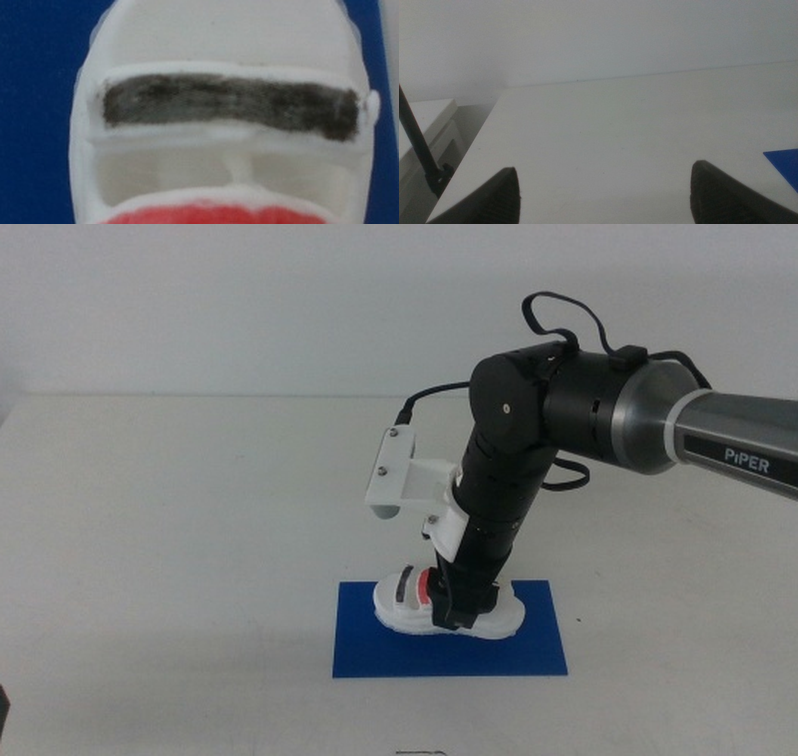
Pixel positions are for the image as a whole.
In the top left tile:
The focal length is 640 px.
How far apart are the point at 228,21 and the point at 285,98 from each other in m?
0.016

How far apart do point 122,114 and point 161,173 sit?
0.037 feet

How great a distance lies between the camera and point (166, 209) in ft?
0.317

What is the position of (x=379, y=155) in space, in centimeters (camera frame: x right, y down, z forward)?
(4.3, 1.0, 15.6)

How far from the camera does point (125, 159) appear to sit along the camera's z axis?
0.341 feet

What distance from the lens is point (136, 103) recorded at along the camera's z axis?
0.102 m

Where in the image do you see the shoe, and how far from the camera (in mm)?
(215, 169), 101 mm

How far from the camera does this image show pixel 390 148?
0.511ft

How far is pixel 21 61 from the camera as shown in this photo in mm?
150

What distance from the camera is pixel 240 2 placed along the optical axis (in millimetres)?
107

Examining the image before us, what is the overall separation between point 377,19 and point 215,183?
7.0cm

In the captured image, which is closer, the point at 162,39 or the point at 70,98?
the point at 162,39

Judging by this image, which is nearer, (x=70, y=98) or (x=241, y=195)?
(x=241, y=195)

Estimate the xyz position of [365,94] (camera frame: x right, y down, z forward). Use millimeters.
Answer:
(38, -4, 149)

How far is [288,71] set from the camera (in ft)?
0.339

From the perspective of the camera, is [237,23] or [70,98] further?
[70,98]

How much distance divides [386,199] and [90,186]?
3.22 inches

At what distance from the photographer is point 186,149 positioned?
3.99 inches
